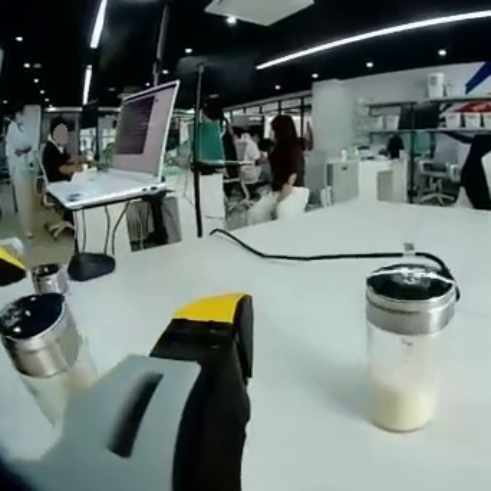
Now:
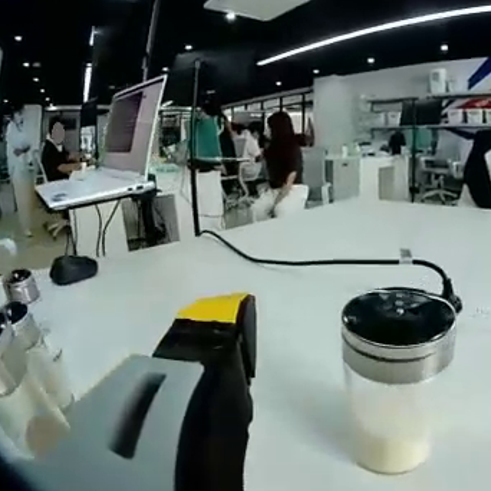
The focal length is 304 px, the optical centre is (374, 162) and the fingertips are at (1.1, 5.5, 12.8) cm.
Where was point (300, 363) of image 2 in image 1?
[316, 345]
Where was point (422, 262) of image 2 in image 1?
[424, 254]
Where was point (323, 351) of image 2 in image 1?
[334, 337]
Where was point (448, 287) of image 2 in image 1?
[448, 274]
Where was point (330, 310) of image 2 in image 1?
[341, 299]
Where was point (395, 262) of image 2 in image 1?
[399, 254]
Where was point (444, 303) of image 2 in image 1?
[447, 282]
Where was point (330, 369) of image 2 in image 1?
[340, 351]
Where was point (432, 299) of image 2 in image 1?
[437, 278]
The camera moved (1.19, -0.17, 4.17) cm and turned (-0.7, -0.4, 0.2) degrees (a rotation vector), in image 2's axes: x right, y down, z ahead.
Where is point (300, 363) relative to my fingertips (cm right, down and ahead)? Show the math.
Same point in image 1: (316, 345)
Lens distortion: too large to triangulate
Estimated depth ≈ 22.8 cm
Right of the camera ≈ -6.8 cm
Down from the camera ≈ 18.5 cm
Offset = (right, down, depth) - fingertips = (-6.8, 18.5, 22.8) - (1.1, 5.5, 12.8) = (-7.9, 13.0, 10.0) cm
Would closing now pinch that exact spot? no
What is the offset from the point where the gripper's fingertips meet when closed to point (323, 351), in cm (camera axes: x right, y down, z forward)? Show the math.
Same point in image 1: (334, 337)
Lens distortion: too large to triangulate
Estimated depth ≈ 25.1 cm
Right of the camera ≈ -4.9 cm
Down from the camera ≈ 18.3 cm
Offset = (right, down, depth) - fingertips = (-4.9, 18.3, 25.1) - (1.1, 5.5, 12.8) = (-6.0, 12.8, 12.3) cm
Would closing now pinch that exact spot? no
